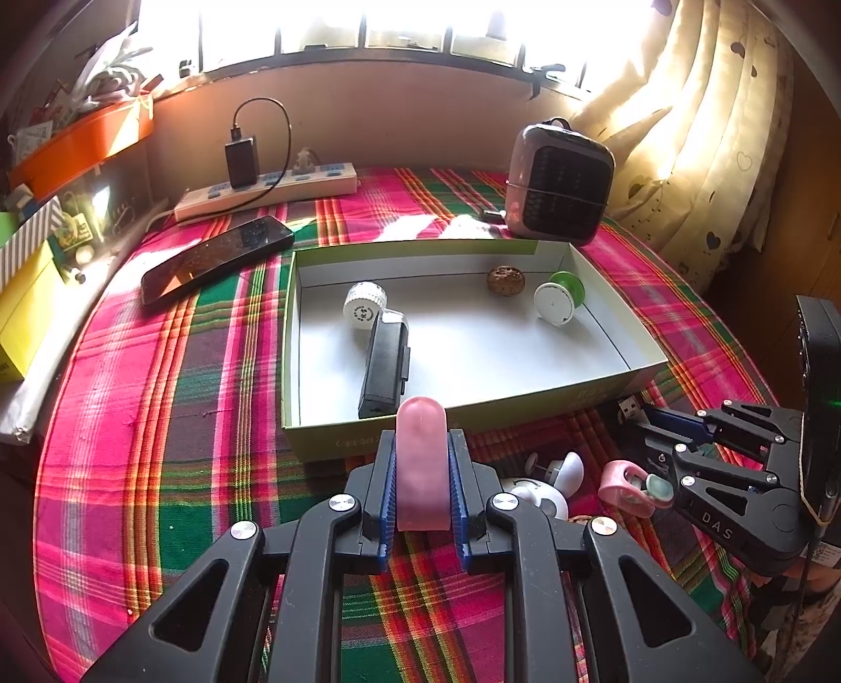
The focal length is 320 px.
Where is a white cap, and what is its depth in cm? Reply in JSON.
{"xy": [366, 300], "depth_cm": 19.6}
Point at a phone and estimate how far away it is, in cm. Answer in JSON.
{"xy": [258, 238], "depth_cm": 26.9}
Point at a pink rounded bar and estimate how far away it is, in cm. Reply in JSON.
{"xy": [421, 418], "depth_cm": 11.0}
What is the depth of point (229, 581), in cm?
4.5
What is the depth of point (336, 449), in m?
0.145
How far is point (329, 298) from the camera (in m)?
0.232
